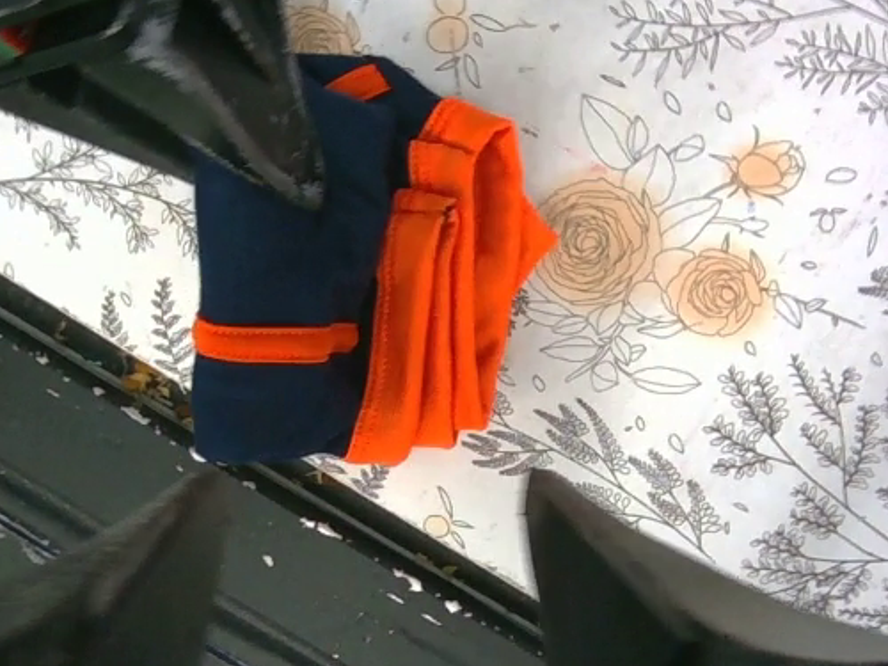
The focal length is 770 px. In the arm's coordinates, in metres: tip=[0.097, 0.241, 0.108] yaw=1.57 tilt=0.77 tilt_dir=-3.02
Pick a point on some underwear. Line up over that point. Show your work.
Underwear: pixel (361, 288)
Going straight down, the gripper lands at: (407, 426)
Error right in the picture ≈ -0.012 m
Error up in the picture ≈ 0.041 m
Picture right, in the arm's axes = (cos(yaw), sin(yaw)) = (cos(1.57), sin(1.57)) = (0.001, 1.000)
Picture up, in the arm's axes = (-sin(yaw), cos(yaw)) = (-1.000, 0.001)
Move = error right × picture right + error up × picture up = -0.012 × (0.001, 1.000) + 0.041 × (-1.000, 0.001) = (-0.041, -0.012) m
New position = tip + move = (0.097, 0.241) + (-0.041, -0.012) = (0.056, 0.229) m
Length of the move = √((-0.041)² + (-0.012)²) = 0.043 m
Already lined up (within 0.02 m)? 0.043 ≥ 0.02, so no
